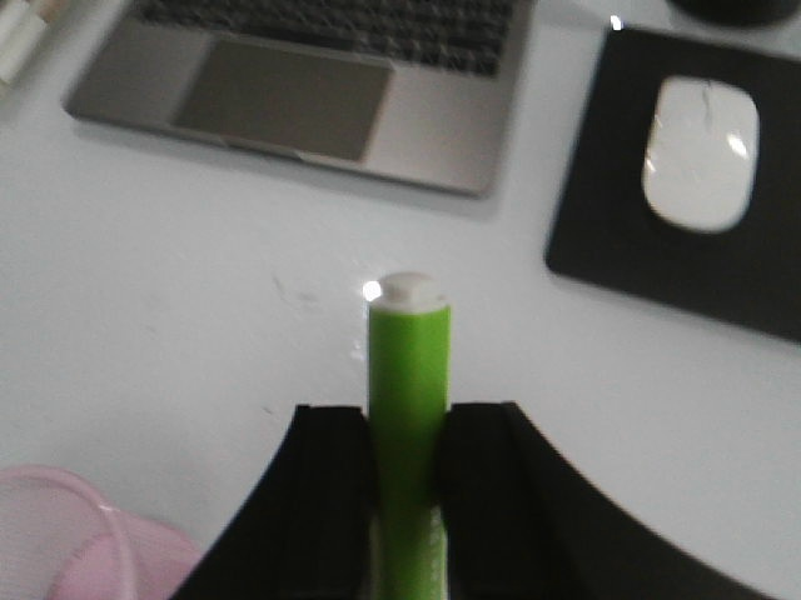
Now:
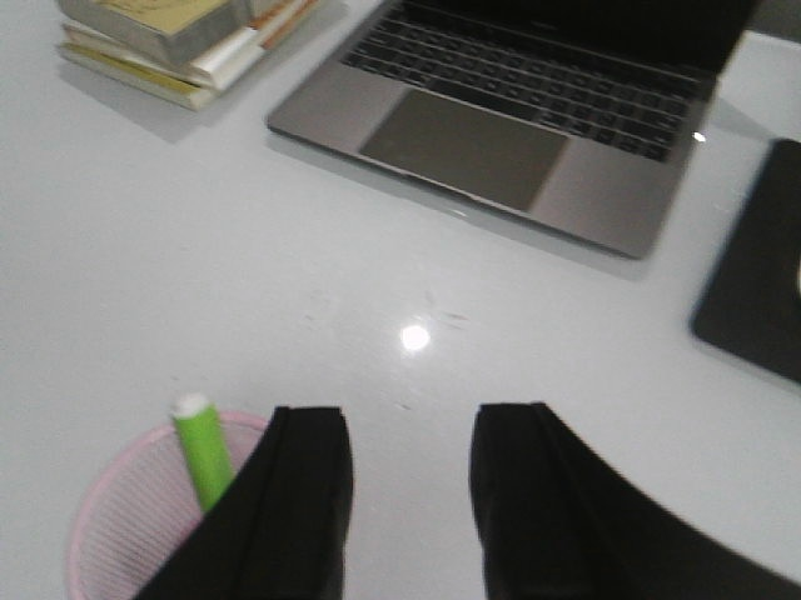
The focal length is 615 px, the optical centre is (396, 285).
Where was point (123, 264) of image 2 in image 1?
out of view
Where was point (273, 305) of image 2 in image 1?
[100, 321]
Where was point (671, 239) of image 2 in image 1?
[513, 163]
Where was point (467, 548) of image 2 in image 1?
hidden
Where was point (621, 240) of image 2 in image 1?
[460, 176]
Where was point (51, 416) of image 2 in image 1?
out of view
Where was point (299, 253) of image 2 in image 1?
[122, 255]
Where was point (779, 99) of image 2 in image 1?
out of view
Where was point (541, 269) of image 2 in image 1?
[384, 223]
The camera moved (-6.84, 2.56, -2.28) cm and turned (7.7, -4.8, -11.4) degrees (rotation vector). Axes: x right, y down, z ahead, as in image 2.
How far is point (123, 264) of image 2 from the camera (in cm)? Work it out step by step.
Match in image 1: out of view, so can't triangulate
Depth ~ 41.1 cm
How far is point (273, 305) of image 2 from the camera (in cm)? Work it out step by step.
Match in image 1: (100, 321)
Lens distortion: small
With the camera's turn undone = (100, 321) rotated by (-7.7, 4.8, 11.4) degrees = (149, 349)
Disparity in x = 149 - 273 = -124 px
Pixels from centre = 149 - 396 = -247 px
Depth = (focal length * move right - pixels from centre * move ahead) / disparity = (615 * (-6.84) - (-247) * (-2.28)) / (-124) = (-4206.6 - 563.16) / (-124) = -4769.76 / (-124) = 38.5 cm
